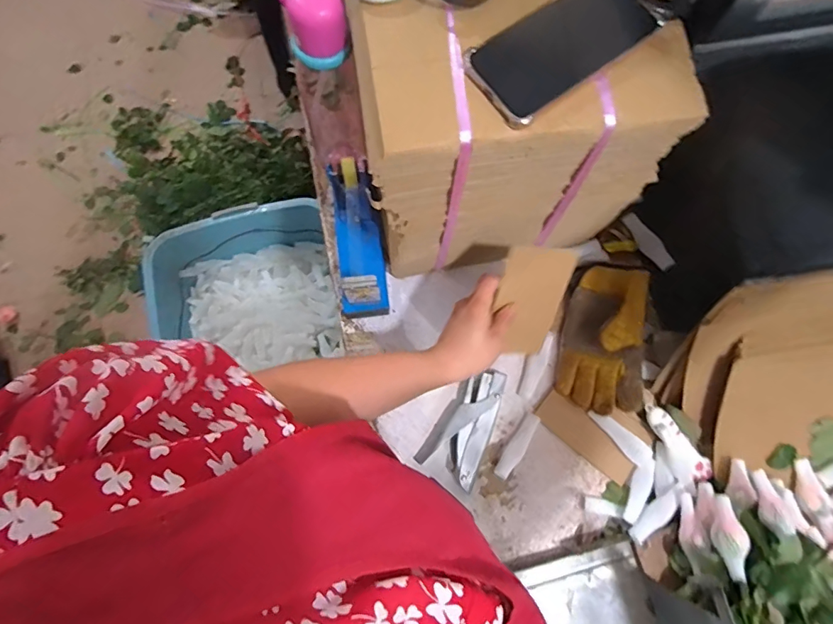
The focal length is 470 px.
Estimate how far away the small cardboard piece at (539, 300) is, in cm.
51.9
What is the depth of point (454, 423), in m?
0.59
